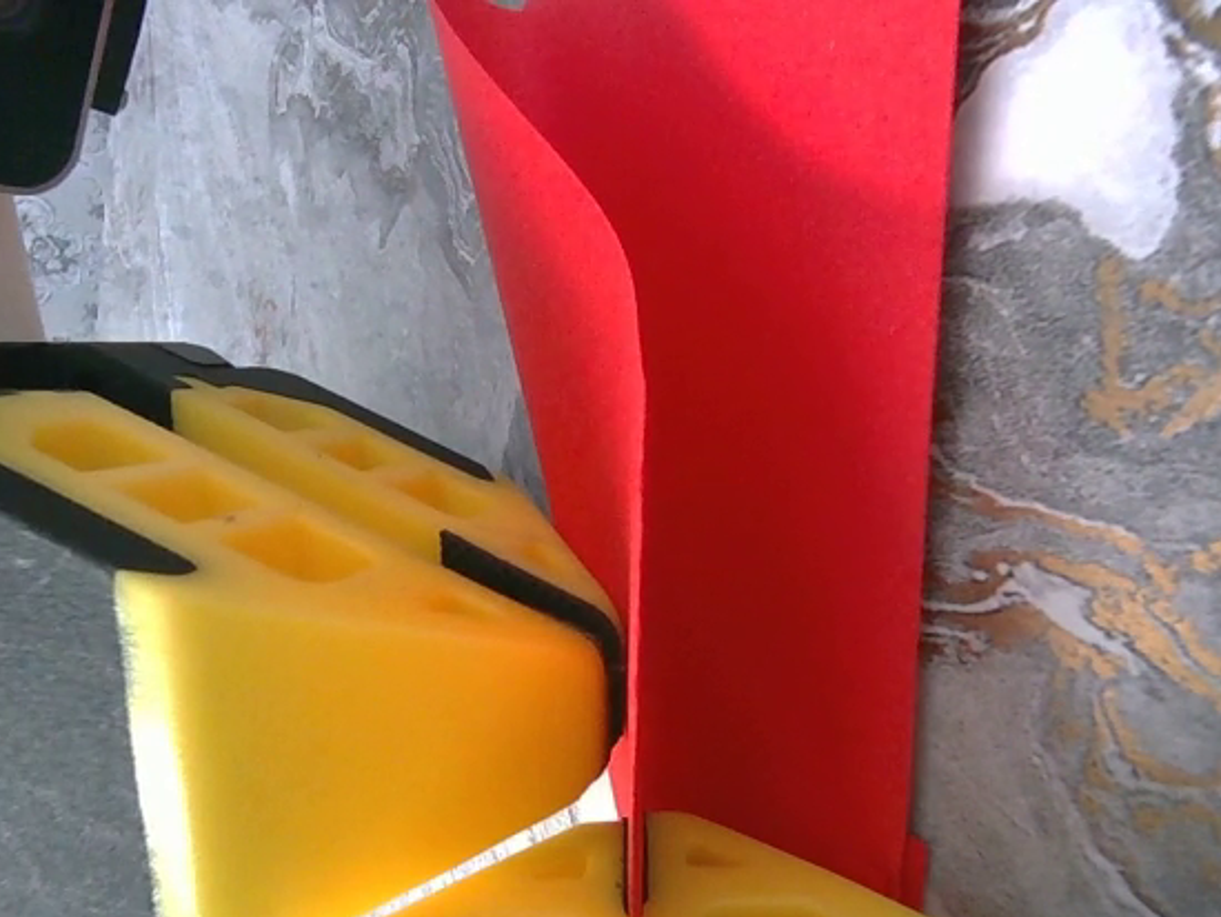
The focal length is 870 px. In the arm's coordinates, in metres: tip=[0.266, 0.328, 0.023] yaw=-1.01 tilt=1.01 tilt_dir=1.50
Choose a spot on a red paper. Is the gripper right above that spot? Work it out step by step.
Red paper: at (713, 176)
Spot straight below the gripper: (634, 862)
Gap right in the picture ≈ 0.012 m
Gap up in the picture ≈ 0.072 m
Picture right, in the arm's axes = (cos(yaw), sin(yaw)) = (cos(-1.01), sin(-1.01)) = (0.532, -0.847)
Picture up, in the arm's axes = (-sin(yaw), cos(yaw)) = (0.847, 0.532)
Move = gap right * picture right + gap up * picture up = 0.012 * (0.532, -0.847) + 0.072 * (0.847, 0.532) = (0.067, 0.028) m
Goal = tip + move = (0.266, 0.328) + (0.067, 0.028) = (0.333, 0.356) m
Length of the move = sqrt(0.067^2 + 0.028^2) = 0.073 m
Lined up (within 0.02 m)? 0.073 >= 0.02, so no
